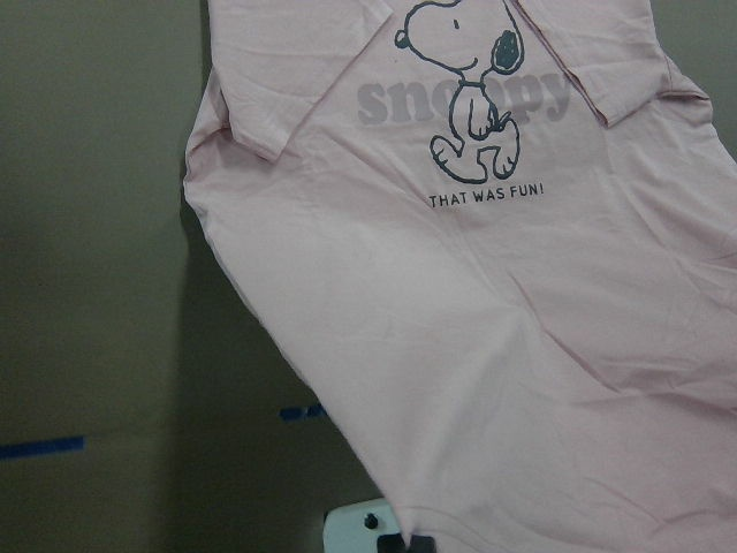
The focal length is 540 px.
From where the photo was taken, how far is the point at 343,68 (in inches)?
17.72

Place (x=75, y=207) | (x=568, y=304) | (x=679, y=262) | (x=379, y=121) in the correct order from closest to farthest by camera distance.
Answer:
(x=75, y=207)
(x=379, y=121)
(x=568, y=304)
(x=679, y=262)

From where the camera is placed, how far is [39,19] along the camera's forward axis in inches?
15.63

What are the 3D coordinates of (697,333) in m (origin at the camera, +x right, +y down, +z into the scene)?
(0.309, 0.051, 0.503)

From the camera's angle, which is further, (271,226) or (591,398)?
(591,398)

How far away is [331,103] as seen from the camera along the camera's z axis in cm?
44.7

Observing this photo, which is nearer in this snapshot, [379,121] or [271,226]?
[271,226]

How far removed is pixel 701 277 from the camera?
52.5cm

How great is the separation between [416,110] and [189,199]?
0.675 feet

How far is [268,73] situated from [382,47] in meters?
0.101

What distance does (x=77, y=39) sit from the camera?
0.403m

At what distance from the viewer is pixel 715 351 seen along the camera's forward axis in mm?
498

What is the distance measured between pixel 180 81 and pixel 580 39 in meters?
0.365

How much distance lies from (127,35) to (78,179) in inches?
4.63

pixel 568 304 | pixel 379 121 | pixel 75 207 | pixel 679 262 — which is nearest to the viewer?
pixel 75 207

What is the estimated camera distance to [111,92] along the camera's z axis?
1.341 ft

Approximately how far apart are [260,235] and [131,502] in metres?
0.227

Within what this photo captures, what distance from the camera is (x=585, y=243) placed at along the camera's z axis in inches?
19.77

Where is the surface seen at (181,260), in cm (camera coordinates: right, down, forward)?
(-14.7, -1.5, 42.0)

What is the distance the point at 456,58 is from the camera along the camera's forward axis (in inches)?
18.71

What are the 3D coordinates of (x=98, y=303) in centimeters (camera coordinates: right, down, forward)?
(-20.5, 1.8, 40.6)

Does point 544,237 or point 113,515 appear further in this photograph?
point 544,237

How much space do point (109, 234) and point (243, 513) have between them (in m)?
0.242
